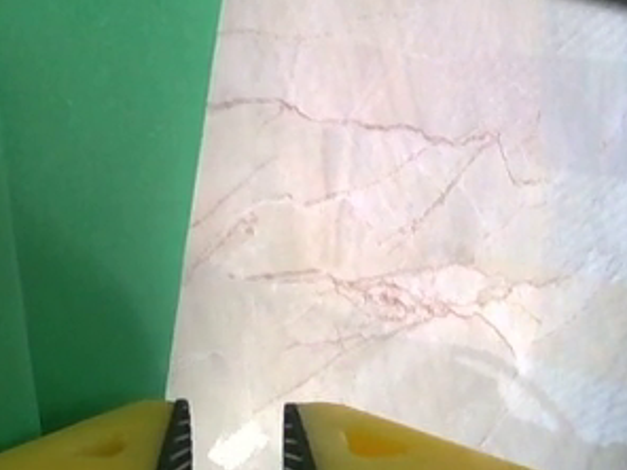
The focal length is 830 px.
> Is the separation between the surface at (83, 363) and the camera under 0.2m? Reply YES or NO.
YES
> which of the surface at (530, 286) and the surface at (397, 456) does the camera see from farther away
the surface at (530, 286)
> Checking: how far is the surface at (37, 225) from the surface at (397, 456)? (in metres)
0.040m
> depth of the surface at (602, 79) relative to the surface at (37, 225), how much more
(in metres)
0.153m
